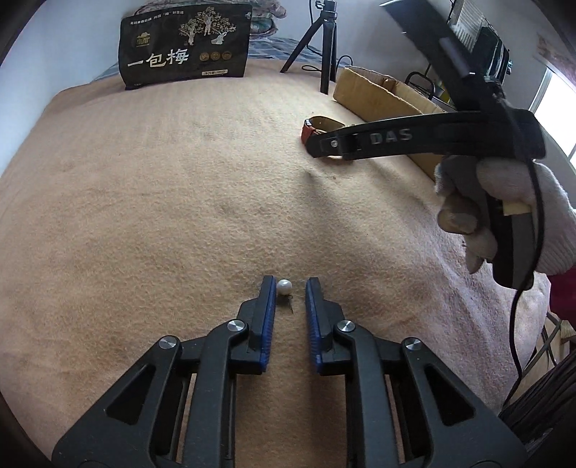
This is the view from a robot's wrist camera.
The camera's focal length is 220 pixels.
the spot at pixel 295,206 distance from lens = 0.159 m
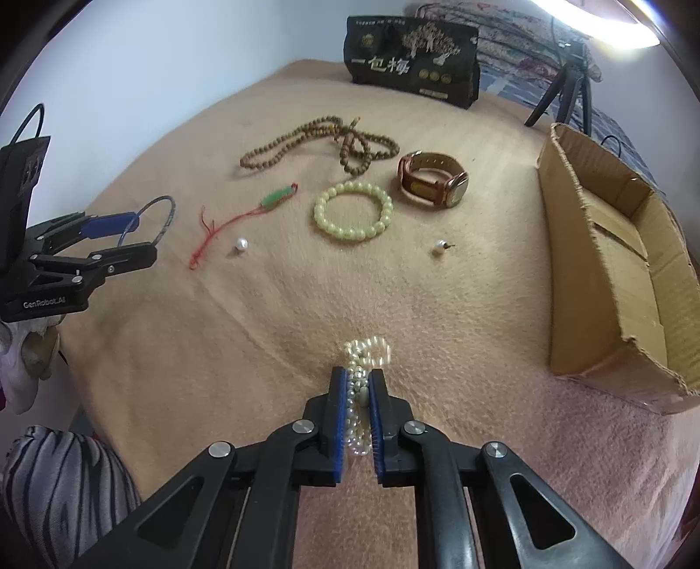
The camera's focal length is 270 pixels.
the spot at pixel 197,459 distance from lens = 0.057 m
